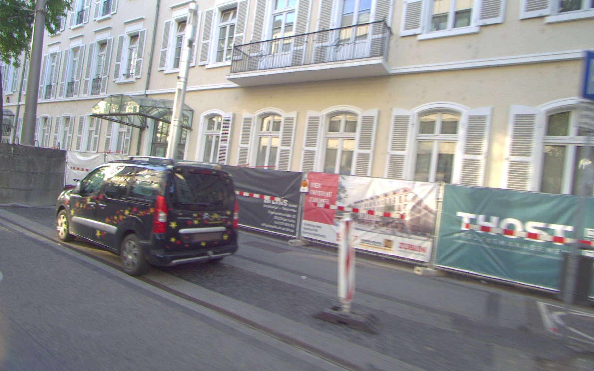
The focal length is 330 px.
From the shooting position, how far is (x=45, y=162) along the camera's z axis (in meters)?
10.6

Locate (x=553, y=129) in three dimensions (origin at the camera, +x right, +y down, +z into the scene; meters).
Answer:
(5.54, -1.16, 7.03)

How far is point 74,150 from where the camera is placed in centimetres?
1821

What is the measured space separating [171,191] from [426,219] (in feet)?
18.0

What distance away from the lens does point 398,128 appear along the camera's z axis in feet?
28.1

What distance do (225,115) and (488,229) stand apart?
356 inches

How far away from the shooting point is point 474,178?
7564 mm

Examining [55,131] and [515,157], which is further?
[55,131]

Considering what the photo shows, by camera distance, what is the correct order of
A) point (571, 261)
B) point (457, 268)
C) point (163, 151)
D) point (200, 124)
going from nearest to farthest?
1. point (571, 261)
2. point (457, 268)
3. point (200, 124)
4. point (163, 151)

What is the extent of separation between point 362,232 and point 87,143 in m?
18.6

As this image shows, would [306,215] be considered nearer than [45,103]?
Yes

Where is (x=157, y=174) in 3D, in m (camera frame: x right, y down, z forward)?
(-2.14, -0.16, 5.03)

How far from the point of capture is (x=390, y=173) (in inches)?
339

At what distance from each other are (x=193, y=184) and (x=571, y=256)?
537cm

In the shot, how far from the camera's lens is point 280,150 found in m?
10.6

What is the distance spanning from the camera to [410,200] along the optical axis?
759 centimetres

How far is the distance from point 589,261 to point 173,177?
5665mm

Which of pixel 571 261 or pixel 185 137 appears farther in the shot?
pixel 185 137

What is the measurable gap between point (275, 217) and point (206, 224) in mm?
4220

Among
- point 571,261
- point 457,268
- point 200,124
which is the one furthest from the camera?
point 200,124

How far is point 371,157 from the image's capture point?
29.2ft

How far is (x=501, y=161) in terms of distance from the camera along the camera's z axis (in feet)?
24.1

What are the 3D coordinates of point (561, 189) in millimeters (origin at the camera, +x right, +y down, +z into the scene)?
(5617, 91, 6882)
